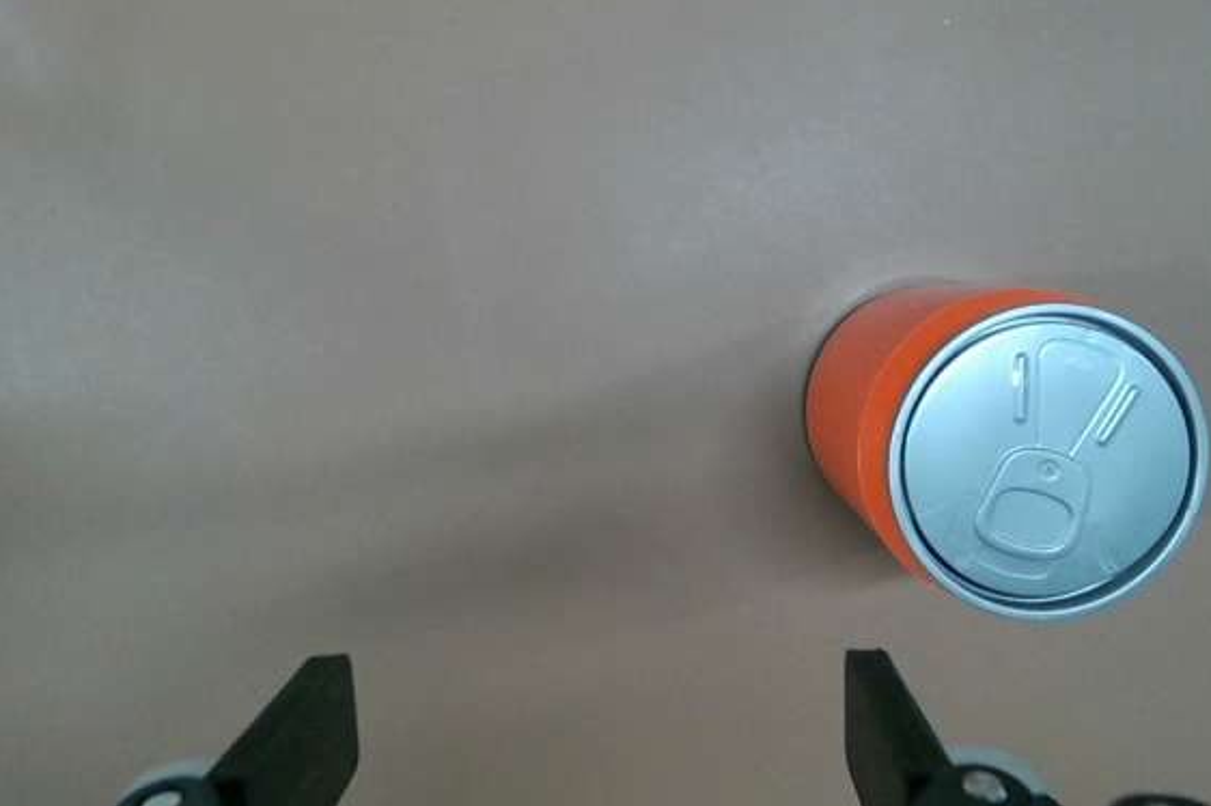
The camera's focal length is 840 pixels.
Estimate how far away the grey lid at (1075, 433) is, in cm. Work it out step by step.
True size ~ 16.6 cm
Endpoints: (934, 574), (1163, 346)
Size in the image = sqrt((1163 - 934)**2 + (574 - 346)**2) = 323 px
Depth = focal length * true size / size in the image = 840 * 16.6 / 323 = 43.2 cm
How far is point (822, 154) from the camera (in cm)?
60.6
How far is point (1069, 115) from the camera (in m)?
0.599
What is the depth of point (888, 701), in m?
0.128
